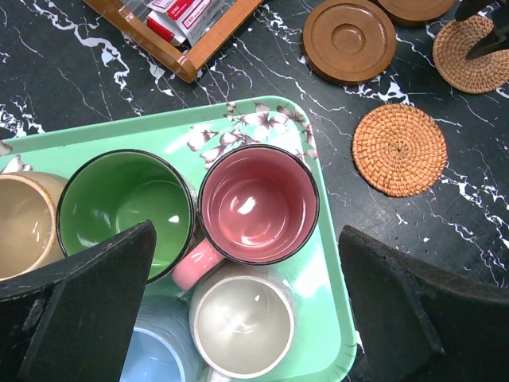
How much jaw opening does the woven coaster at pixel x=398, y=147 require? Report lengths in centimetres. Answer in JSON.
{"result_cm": 10.6}
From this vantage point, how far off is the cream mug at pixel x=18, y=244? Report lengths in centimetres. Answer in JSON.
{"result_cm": 30.3}
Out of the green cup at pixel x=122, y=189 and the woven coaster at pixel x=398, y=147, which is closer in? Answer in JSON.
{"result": "green cup"}
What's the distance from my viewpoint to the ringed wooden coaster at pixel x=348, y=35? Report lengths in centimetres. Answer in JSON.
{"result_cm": 36.5}
